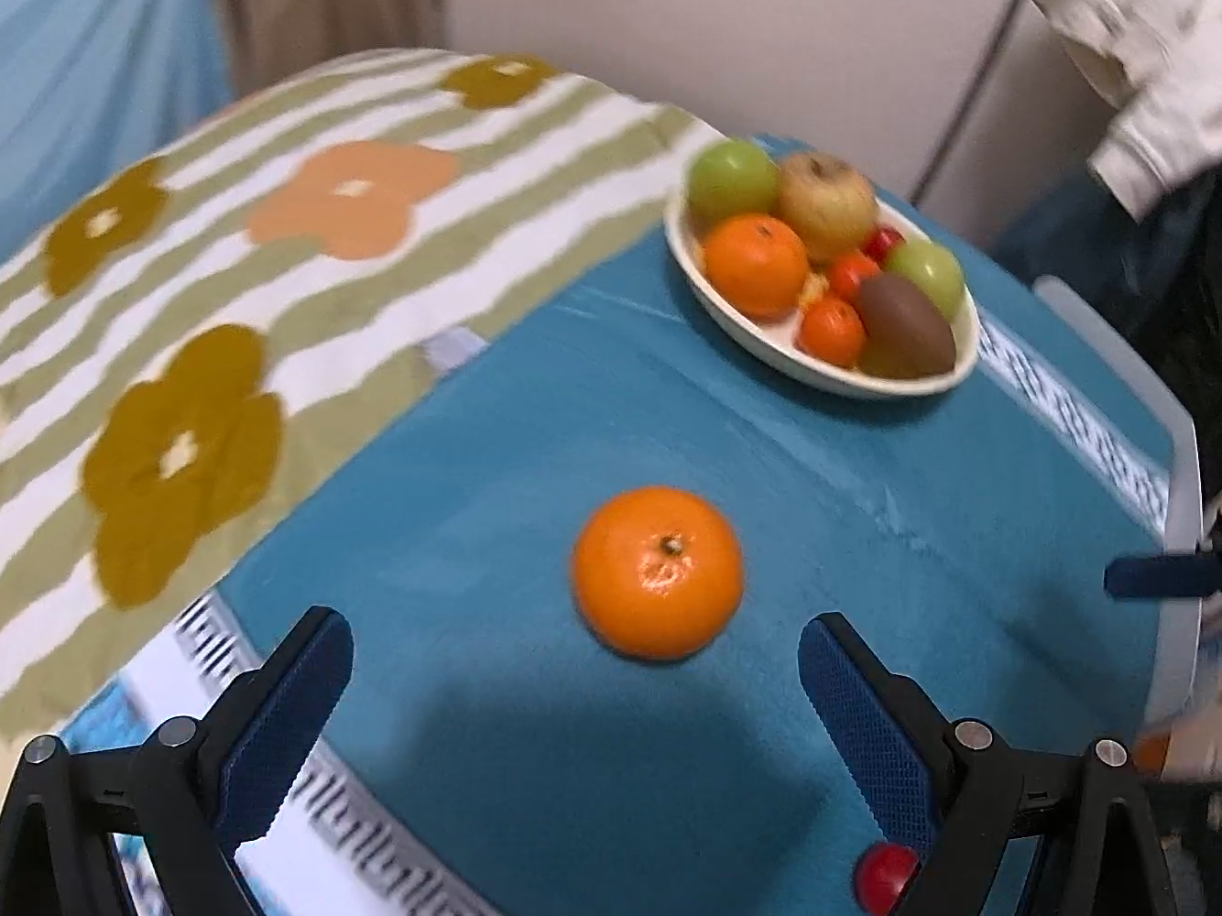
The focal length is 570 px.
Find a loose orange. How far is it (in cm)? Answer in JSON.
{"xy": [657, 571], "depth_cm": 17.3}
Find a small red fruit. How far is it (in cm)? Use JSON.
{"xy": [885, 878], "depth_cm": 14.0}
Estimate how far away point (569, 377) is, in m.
0.269
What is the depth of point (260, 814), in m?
0.063
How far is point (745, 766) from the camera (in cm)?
18.1
